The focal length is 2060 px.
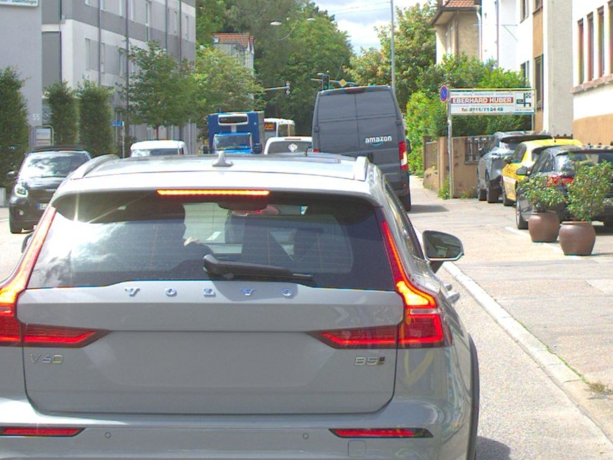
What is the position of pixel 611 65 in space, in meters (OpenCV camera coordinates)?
(7.04, -3.75, 47.35)

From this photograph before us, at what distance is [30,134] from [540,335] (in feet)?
156

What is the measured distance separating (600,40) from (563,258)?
79.5 ft

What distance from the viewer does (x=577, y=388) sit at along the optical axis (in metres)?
13.0

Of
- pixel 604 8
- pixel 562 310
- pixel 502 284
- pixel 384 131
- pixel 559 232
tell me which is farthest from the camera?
pixel 604 8

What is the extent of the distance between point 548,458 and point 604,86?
1530 inches

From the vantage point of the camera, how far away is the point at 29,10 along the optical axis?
218 feet

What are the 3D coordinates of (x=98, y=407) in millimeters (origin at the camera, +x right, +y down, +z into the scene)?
(-666, 567, 6651)

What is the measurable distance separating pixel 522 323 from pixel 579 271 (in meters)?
6.94

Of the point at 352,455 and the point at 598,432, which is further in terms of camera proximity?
the point at 598,432

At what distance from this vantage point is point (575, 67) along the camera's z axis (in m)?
57.3

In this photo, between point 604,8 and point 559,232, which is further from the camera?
point 604,8

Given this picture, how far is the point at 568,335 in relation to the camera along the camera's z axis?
1657 centimetres

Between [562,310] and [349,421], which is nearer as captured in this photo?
[349,421]

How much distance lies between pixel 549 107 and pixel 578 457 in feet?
157

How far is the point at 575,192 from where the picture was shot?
31.0 meters

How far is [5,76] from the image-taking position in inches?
2602

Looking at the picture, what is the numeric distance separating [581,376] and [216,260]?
5414 mm

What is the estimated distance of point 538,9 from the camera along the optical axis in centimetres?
6541

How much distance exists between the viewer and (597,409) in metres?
12.0

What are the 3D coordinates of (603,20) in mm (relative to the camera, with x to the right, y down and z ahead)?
(7114, -4971, 49096)

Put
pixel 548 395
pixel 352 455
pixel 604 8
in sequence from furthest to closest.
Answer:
1. pixel 604 8
2. pixel 548 395
3. pixel 352 455

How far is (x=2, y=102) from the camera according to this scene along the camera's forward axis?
6313 cm
